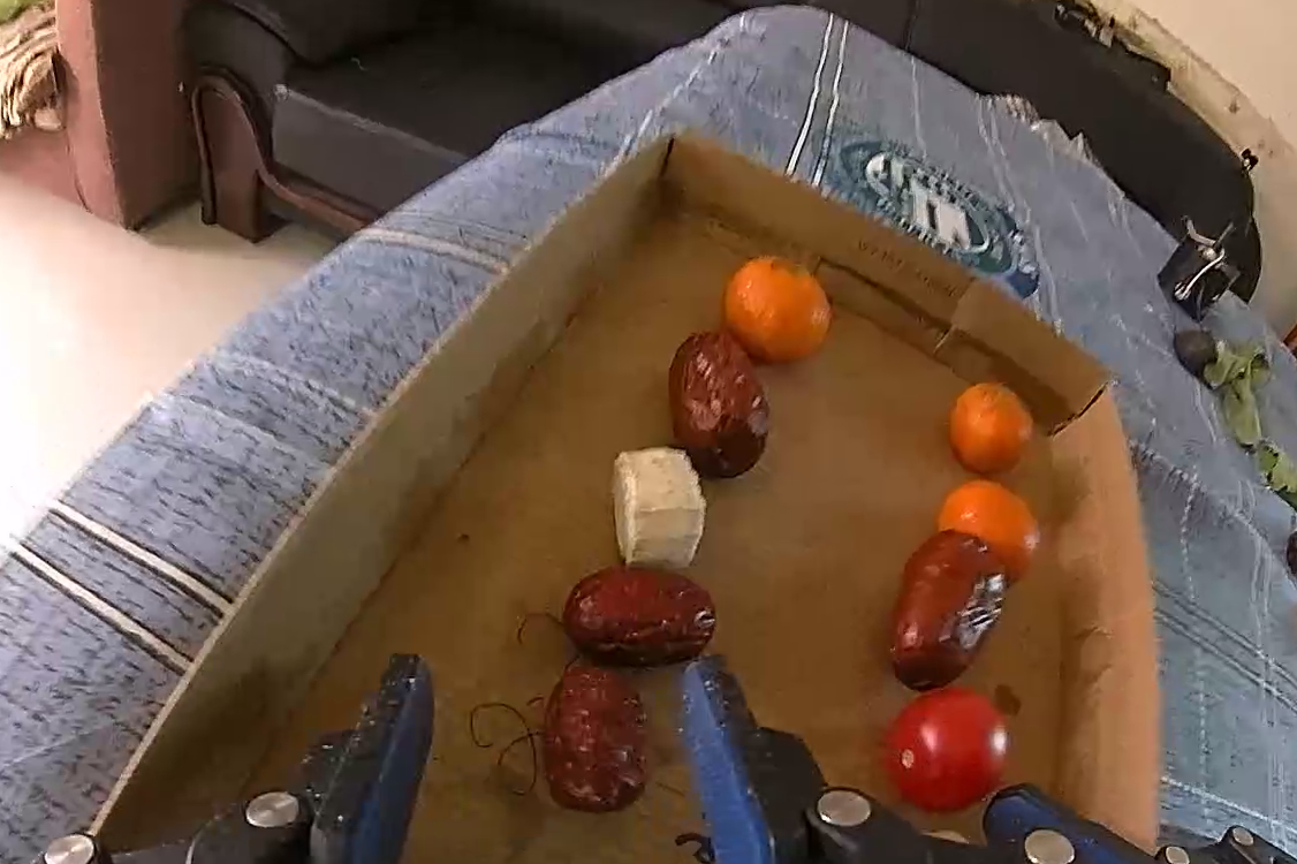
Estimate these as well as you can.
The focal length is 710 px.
Q: Tell me the distance from the camera to the blue checked cloth.
A: 5.2 inches or so.
Q: Determine the physical width of the small dark-red date.
A: Somewhere near 0.8 inches.
Q: distance camera the shallow brown cardboard tray
A: It's 5.3 inches away.
Q: Depth estimate for the small dark-red date, please.
A: Roughly 5.0 inches.
